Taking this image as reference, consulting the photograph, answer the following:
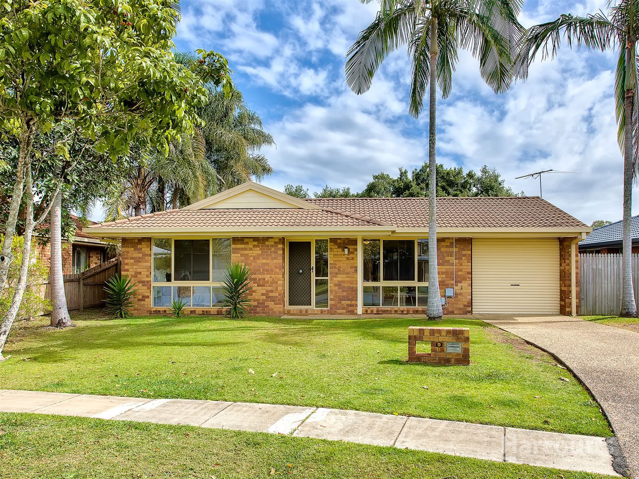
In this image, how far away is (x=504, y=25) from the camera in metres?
11.6

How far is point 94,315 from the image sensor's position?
14.1 meters

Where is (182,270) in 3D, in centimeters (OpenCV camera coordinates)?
(-432, 97, 1370)

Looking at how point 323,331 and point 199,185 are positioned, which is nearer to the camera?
point 323,331

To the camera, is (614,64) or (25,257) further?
(614,64)

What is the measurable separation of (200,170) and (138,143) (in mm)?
14089

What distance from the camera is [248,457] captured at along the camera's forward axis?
12.1 feet

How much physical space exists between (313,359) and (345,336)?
2.44 meters

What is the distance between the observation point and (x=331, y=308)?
1348 cm

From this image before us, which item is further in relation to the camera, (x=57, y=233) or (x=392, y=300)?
(x=392, y=300)

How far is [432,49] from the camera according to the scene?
39.5ft

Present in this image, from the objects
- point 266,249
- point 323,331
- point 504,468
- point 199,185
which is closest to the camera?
point 504,468

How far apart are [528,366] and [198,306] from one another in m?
9.81

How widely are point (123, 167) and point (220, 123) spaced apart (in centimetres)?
1513

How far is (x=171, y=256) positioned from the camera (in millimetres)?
13695

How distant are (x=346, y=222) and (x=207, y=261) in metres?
4.55

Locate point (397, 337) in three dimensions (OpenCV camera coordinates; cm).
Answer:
(171, 214, 952)

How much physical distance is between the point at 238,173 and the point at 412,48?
16613 millimetres

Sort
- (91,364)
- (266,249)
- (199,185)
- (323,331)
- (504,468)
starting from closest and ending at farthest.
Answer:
(504,468) → (91,364) → (323,331) → (266,249) → (199,185)

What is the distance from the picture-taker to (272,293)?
1323 centimetres

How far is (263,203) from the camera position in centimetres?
1482

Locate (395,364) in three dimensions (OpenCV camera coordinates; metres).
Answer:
(1.22, 2.01, 6.98)

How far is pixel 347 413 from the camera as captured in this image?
478cm
